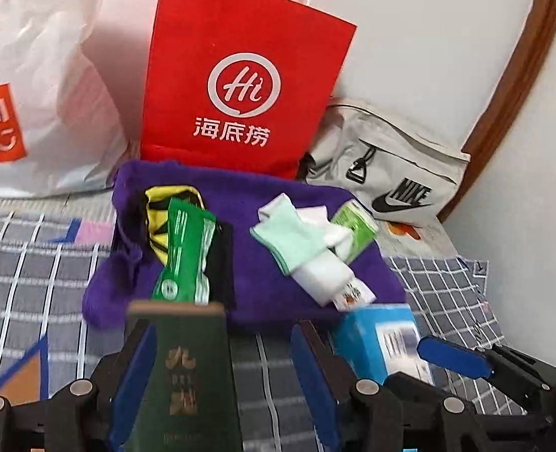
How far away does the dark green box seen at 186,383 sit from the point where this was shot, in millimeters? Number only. 182
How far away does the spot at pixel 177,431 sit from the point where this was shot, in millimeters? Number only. 156
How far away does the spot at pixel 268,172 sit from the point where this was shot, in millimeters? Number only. 439
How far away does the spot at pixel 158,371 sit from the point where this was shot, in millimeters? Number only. 180
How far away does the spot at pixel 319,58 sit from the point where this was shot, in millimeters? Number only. 331
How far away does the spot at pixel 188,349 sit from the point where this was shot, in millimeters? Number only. 200
